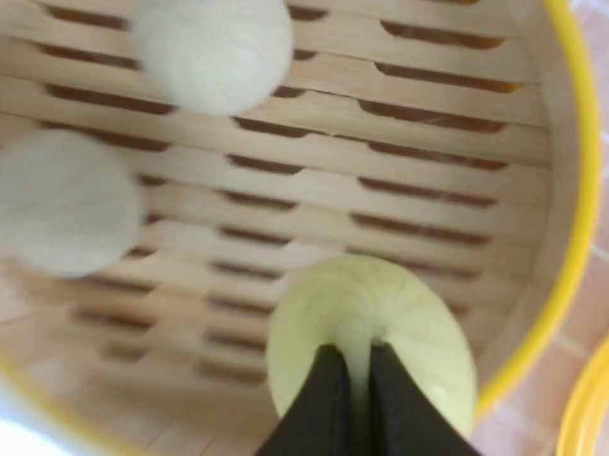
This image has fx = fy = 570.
Distance of point [62, 347] from the lens, in centimeters? Roughly is fine. -> 24 centimetres
Give the depth of point [184, 64] relative to the camera. Measure in centimeters. Roughly is fine. -> 23 centimetres
Can you tell if point [323, 239] is more than 16 centimetres away from the camera? Answer yes or no. -> Yes
Please report the distance between the lens and point [94, 135]. Measure in centimeters. Roughly is fine. -> 24 centimetres
What's the depth of point [37, 183] in this frame, in centimeters? Roughly is fine. -> 23 centimetres
